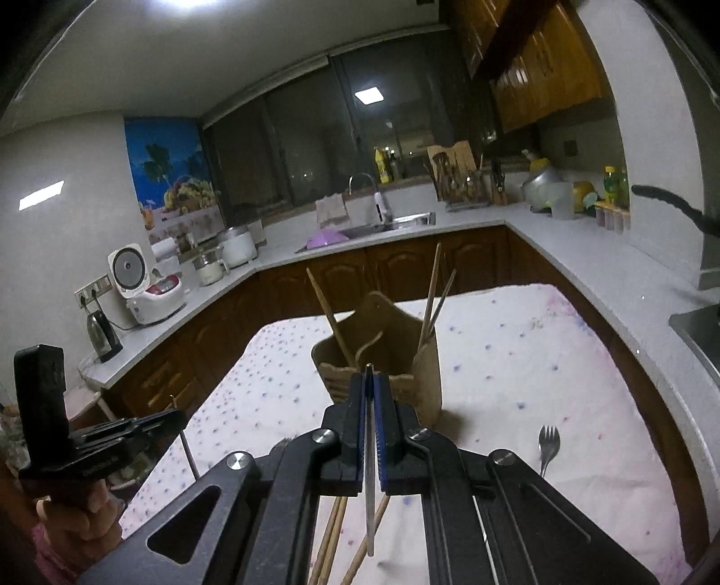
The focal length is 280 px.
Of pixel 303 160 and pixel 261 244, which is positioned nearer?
pixel 303 160

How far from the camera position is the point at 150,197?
1434 millimetres

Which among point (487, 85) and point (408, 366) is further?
point (487, 85)

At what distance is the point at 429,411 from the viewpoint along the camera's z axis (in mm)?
319

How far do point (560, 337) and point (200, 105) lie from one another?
2.765 m

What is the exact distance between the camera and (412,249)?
133.0 cm

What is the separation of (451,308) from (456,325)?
0.067 metres

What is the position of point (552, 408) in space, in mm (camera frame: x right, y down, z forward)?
(256, 136, 298)

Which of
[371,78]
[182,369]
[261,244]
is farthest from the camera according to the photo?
[261,244]

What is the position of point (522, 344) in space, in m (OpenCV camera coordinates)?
(0.281, 0.062, 0.436)

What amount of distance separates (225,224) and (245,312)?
123.5 centimetres

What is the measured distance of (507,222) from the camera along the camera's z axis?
3.528ft

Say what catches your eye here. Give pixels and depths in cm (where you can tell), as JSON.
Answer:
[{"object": "wooden utensil caddy", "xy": [387, 364], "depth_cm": 36.3}, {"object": "kettle", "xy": [103, 335]}]

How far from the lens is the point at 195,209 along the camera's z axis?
73.90 inches

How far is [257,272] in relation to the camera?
1.595 meters

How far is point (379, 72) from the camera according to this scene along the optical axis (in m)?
1.479

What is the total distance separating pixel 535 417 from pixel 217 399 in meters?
0.596

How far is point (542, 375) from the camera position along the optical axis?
356 millimetres
